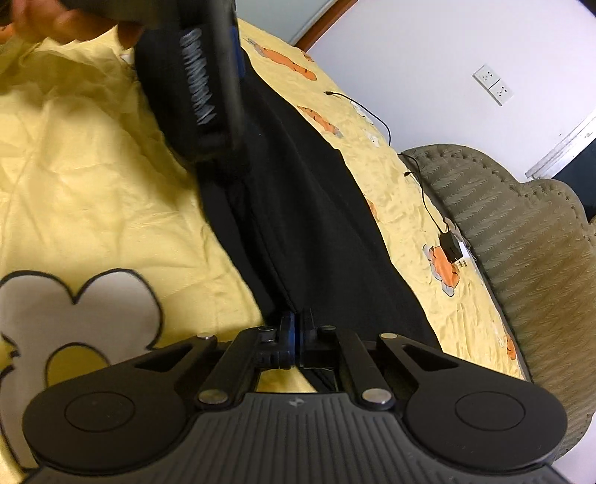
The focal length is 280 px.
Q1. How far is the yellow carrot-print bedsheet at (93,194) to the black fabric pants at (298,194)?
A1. Just about 14.2 centimetres.

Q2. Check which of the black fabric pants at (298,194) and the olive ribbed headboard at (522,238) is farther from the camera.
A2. The olive ribbed headboard, I'd say.

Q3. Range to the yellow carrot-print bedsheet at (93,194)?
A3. Depth: 12.0 centimetres.

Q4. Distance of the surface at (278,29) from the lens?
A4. Its depth is about 102.8 centimetres.

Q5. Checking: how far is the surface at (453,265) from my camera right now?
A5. I'd estimate 52.5 centimetres.

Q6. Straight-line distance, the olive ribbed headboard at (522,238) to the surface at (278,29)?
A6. My estimate is 144.0 centimetres.

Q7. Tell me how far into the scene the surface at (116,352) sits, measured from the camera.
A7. Looks like 9.7 centimetres.

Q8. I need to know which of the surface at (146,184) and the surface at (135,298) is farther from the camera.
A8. It's the surface at (146,184).

